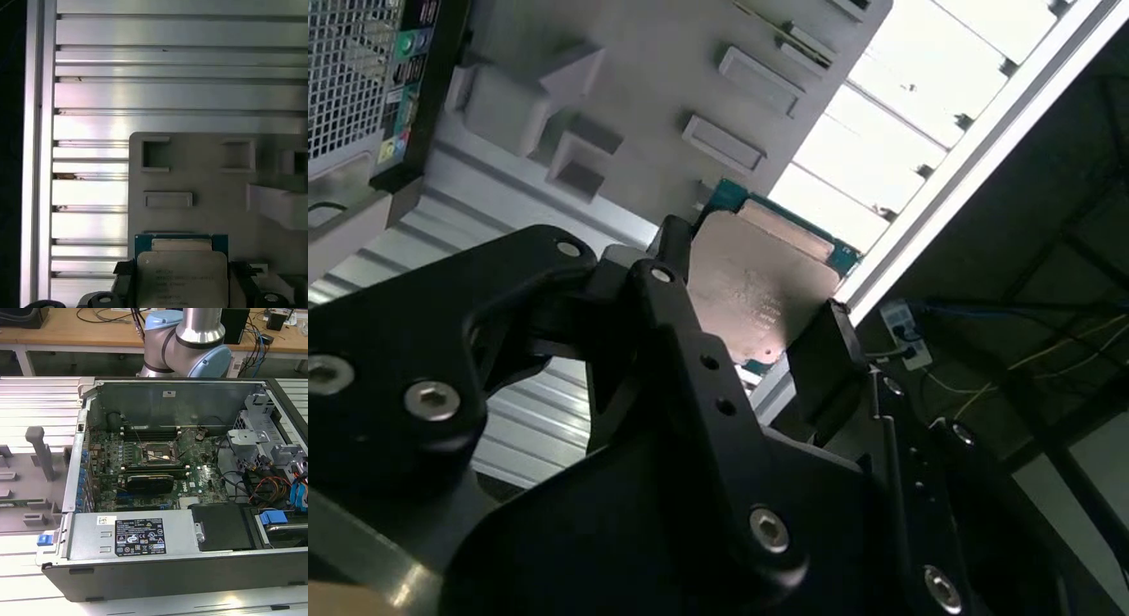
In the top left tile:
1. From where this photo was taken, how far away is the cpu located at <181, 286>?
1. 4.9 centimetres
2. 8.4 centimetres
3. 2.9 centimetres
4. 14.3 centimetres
4
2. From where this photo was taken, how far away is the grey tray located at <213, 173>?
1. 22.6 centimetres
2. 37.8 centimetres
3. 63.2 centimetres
2
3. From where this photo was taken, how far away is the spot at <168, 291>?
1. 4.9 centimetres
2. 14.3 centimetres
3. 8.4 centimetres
2
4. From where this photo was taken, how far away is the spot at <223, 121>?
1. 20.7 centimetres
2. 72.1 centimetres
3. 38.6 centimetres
3
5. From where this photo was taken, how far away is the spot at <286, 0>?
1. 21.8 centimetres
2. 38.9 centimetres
2
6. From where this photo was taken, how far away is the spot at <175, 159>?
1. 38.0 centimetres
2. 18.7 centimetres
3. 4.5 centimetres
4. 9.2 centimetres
1
